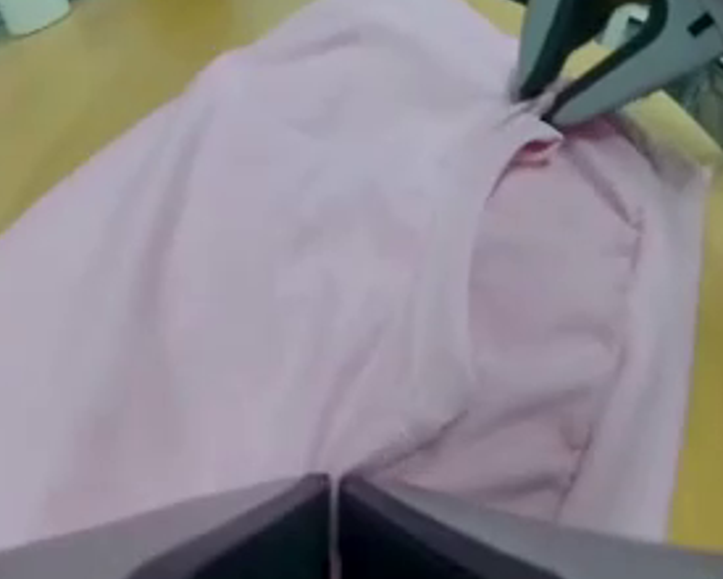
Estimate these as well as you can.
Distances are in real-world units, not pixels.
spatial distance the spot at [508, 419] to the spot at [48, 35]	60.3 cm
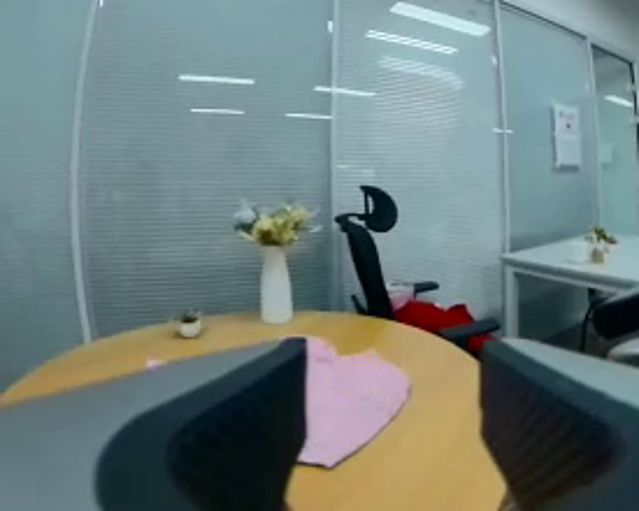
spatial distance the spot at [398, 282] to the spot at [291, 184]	63.5 cm
